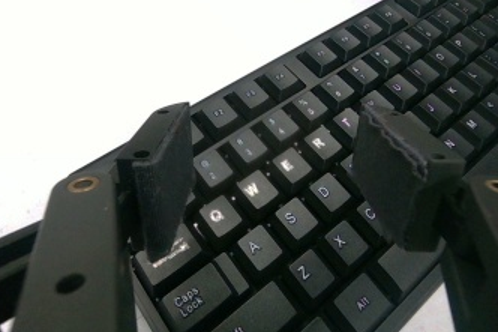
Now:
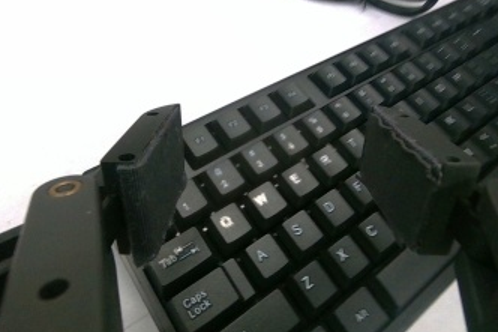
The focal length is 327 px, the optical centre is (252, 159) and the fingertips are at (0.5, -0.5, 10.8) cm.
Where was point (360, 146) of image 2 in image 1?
[355, 127]
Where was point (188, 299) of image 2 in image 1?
[179, 298]
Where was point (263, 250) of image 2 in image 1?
[255, 242]
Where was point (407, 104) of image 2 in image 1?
[403, 77]
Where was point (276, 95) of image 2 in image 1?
[264, 79]
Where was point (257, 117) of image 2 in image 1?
[244, 104]
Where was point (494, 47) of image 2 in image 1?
out of view
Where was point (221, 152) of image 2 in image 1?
[208, 143]
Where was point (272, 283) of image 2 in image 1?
[266, 275]
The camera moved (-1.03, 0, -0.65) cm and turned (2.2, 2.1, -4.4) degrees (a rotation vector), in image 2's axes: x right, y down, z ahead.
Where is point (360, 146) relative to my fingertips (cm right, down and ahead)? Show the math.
Same point in image 1: (355, 127)
Lens distortion: small
Corrected for the turn = (355, 127) rotated by (-2.2, -2.1, 4.4) degrees = (343, 147)
Parallax in x = 343 - 360 = -17 px
Pixels from centre = 343 - 252 = 91 px
Depth = (focal length * move right - pixels from centre * move ahead) / parallax = (327 * (-1.03) - 91 * (-0.65)) / (-17) = (-336.81 - (-59.15)) / (-17) = -277.66 / (-17) = 16.3 cm
Right of the camera = (x - centre x) * depth / focal length = (360 - 252) * 16.3 / 327 = 5.4 cm
Down from the camera = (y - centre y) * depth / focal length = (146 - 159) * 16.3 / 327 = -0.6 cm
Offset = (right, down, depth) - fingertips = (5.4, -0.6, 16.3) - (0.5, -0.5, 10.8) = (4.9, -0.1, 5.5) cm
Would closing now pinch that exact spot? no
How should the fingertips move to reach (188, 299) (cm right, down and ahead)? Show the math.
Same point in image 1: (179, 298)
Lens distortion: small
Corrected for the turn = (179, 298) rotated by (-2.2, -2.1, 4.4) degrees = (154, 308)
Parallax in x = 154 - 188 = -34 px
Pixels from centre = 154 - 252 = -98 px
Depth = (focal length * move right - pixels from centre * move ahead) / parallax = (327 * (-1.03) - (-98) * (-0.65)) / (-34) = (-336.81 - 63.7) / (-34) = -400.51 / (-34) = 11.8 cm
Right of the camera = (x - centre x) * depth / focal length = (188 - 252) * 11.8 / 327 = -2.3 cm
Down from the camera = (y - centre y) * depth / focal length = (299 - 159) * 11.8 / 327 = 5.1 cm
Offset = (right, down, depth) - fingertips = (-2.3, 5.1, 11.8) - (0.5, -0.5, 10.8) = (-2.8, 5.6, 1.0) cm
Would closing now pinch that exact spot? no
